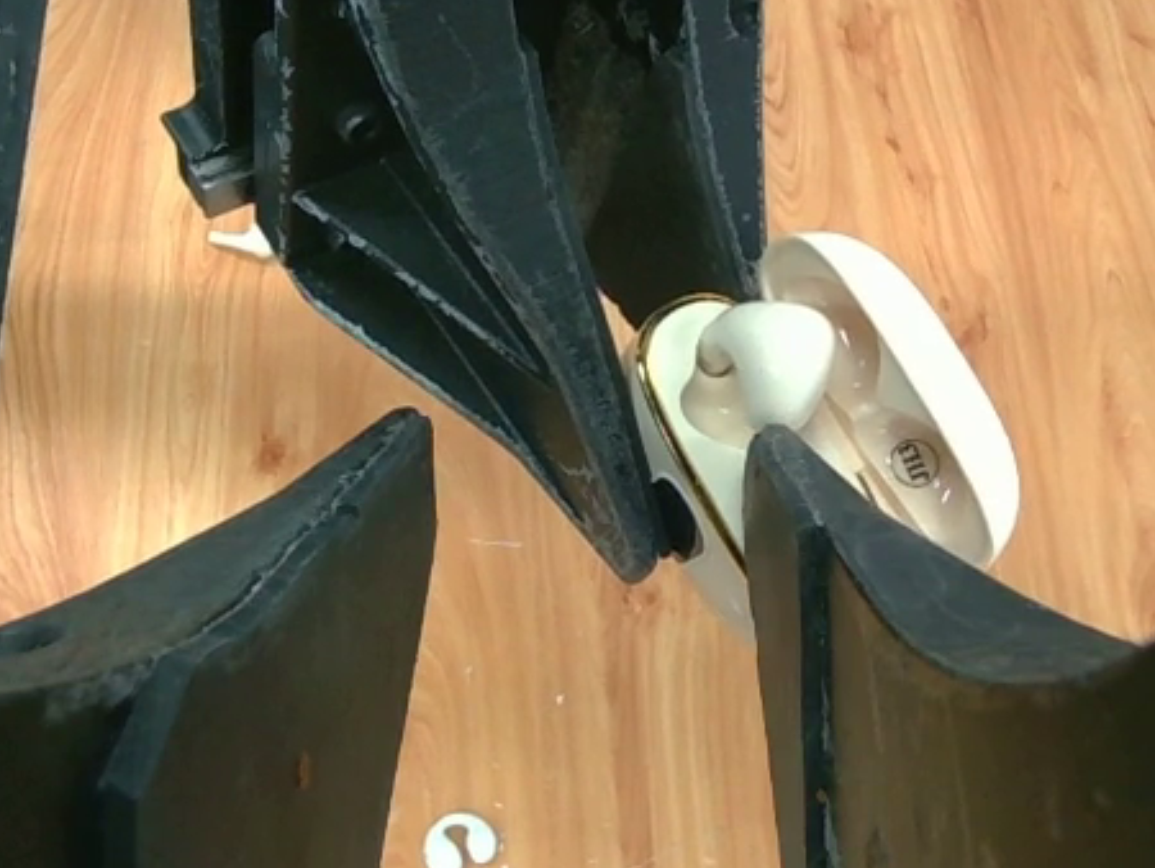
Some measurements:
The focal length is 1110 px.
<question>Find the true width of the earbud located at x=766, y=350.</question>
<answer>19mm.</answer>
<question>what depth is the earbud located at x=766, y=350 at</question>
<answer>147mm.</answer>
